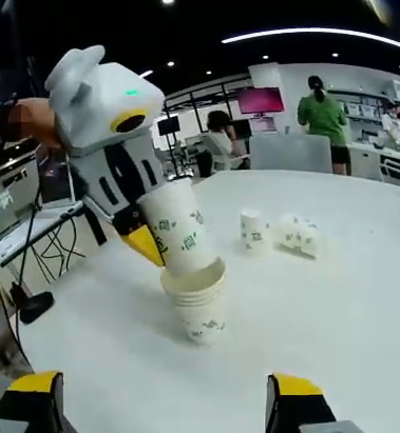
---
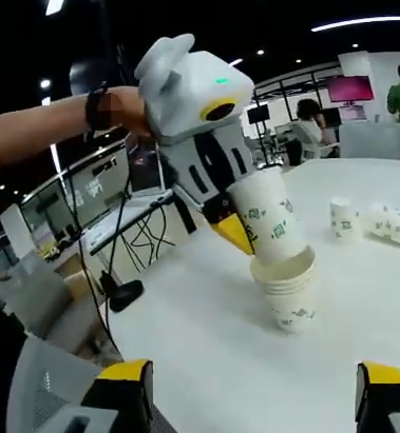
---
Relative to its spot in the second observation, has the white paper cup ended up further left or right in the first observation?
left
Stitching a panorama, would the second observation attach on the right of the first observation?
no
